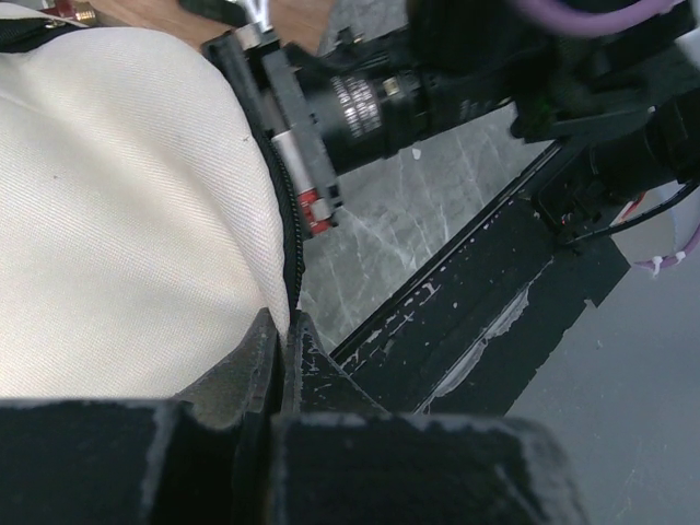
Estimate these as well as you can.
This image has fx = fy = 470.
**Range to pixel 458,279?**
about 387 mm

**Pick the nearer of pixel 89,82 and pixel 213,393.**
pixel 213,393

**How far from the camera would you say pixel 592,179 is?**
about 455 mm

